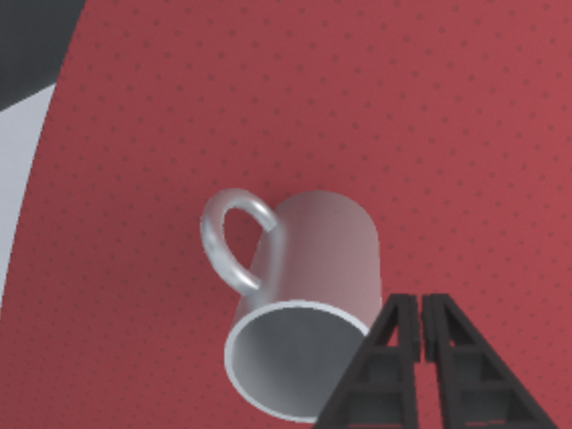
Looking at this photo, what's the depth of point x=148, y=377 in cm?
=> 39.7 centimeters.
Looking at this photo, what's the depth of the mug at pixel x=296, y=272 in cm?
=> 24.1 centimeters.
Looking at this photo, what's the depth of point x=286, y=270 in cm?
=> 24.4 centimeters.
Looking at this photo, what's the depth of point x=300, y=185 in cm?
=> 31.8 centimeters.
